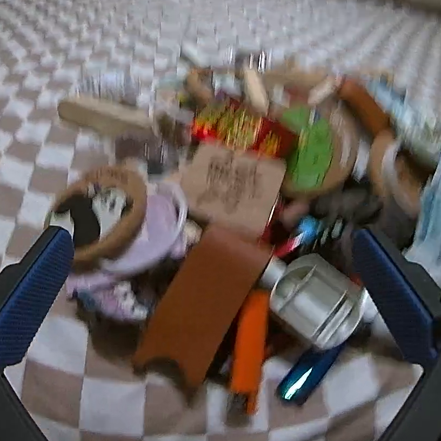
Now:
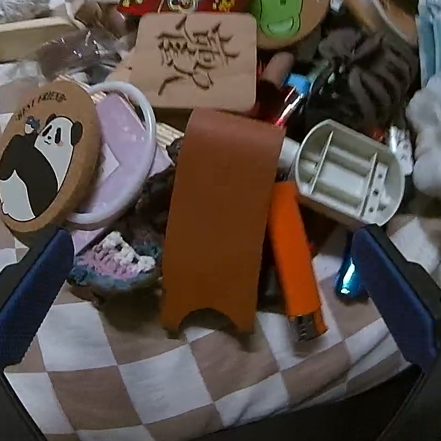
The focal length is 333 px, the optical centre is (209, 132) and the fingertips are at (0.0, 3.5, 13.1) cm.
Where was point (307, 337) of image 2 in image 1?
[235, 410]
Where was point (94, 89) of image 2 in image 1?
[150, 182]
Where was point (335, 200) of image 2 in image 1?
[299, 317]
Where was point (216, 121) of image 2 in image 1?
[228, 238]
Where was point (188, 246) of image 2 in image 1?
[173, 313]
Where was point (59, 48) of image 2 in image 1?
[134, 142]
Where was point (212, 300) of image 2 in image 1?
[175, 355]
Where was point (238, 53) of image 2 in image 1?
[263, 193]
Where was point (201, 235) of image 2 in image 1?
[186, 307]
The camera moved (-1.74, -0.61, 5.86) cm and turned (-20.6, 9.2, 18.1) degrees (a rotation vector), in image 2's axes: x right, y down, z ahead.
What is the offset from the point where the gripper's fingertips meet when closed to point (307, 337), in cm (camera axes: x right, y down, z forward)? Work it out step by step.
Match in image 1: (235, 410)
Lens distortion: too large to triangulate
Depth by eye ≈ 13.7 cm
Right of the camera ≈ 4.9 cm
Down from the camera ≈ 10.2 cm
Offset = (right, down, depth) - fingertips = (4.9, 10.2, 13.7) - (0.0, 3.5, 13.1) = (4.9, 6.7, 0.6) cm
Would the fingertips close on that exact spot? no
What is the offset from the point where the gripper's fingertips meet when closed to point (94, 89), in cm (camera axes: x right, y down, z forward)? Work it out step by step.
Match in image 1: (150, 182)
Lens distortion: small
With the camera's turn undone = (150, 182) rotated by (20.6, -9.2, -18.1) degrees = (93, 88)
Parallax in x = 93 - 94 = -1 px, too small to triangulate
Depth by eye ≈ 17.4 cm
Right of the camera ≈ -6.3 cm
Down from the camera ≈ -2.3 cm
Offset = (right, down, depth) - fingertips = (-6.3, -2.3, 17.4) - (0.0, 3.5, 13.1) = (-6.3, -5.8, 4.3) cm
Would the fingertips close on that exact spot? no
